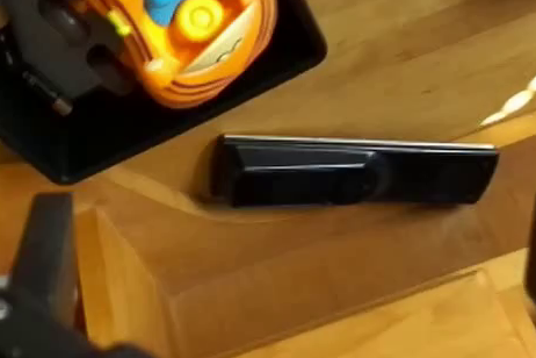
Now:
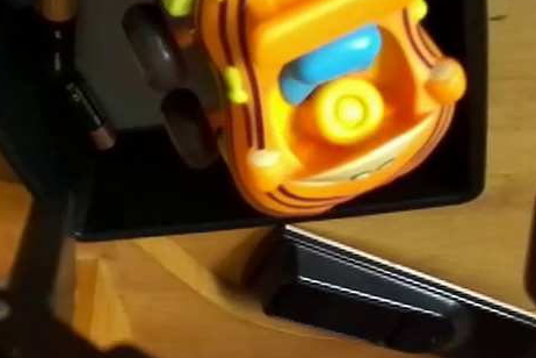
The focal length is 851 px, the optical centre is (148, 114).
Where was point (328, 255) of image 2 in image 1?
[263, 146]
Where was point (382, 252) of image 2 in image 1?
[304, 133]
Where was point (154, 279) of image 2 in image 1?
[142, 210]
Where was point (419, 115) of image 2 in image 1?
[245, 5]
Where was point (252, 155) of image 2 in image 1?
[146, 66]
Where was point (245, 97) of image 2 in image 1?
[128, 29]
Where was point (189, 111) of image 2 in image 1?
[105, 57]
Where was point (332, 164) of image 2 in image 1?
[198, 53]
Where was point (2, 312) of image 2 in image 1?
on the gripper
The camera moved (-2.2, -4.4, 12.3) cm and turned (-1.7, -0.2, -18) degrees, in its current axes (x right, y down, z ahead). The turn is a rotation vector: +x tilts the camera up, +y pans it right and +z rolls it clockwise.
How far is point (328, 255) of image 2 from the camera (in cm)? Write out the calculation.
Same point in image 1: (263, 146)
Lens distortion: small
With the camera's turn undone = (263, 146) rotated by (1.7, 0.2, 18) degrees = (254, 156)
Shift in y = 156 - 255 = -99 px
Pixels from centre = 156 - 114 = 42 px
Depth = (focal length * move down - pixels from centre * move ahead) / shift = (851 * (-4.4) - 42 * 12.3) / (-99) = (-3744.4 - 516.6) / (-99) = -4261 / (-99) = 43.0 cm
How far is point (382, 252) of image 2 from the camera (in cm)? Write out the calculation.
Same point in image 1: (304, 133)
Lens distortion: small
With the camera's turn undone = (304, 133) rotated by (1.7, 0.2, 18) degrees = (297, 156)
Shift in y = 156 - 252 = -96 px
Pixels from centre = 156 - 114 = 42 px
Depth = (focal length * move down - pixels from centre * move ahead) / shift = (851 * (-4.4) - 42 * 12.3) / (-96) = (-3744.4 - 516.6) / (-96) = -4261 / (-96) = 44.4 cm
